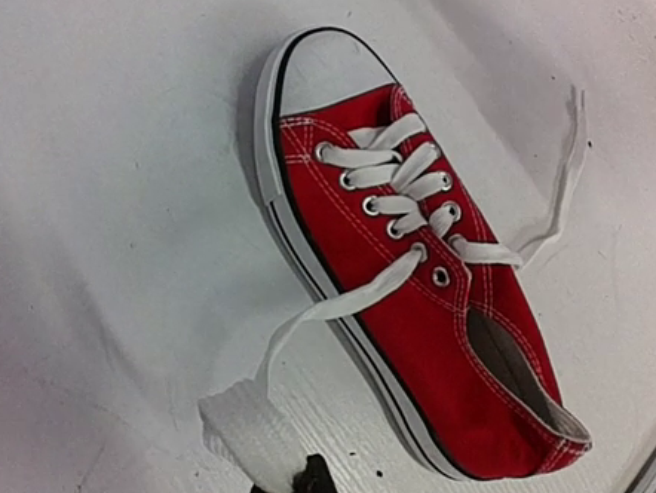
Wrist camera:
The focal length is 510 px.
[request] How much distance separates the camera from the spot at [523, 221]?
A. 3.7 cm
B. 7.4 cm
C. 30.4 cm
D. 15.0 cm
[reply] C
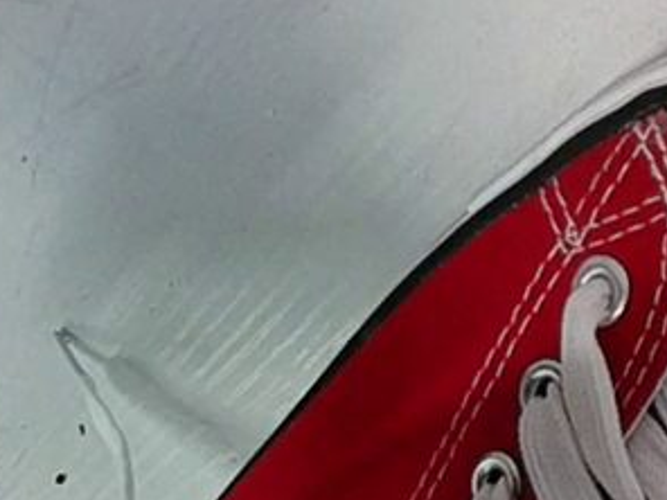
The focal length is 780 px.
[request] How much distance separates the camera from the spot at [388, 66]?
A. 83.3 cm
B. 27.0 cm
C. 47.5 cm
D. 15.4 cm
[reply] D
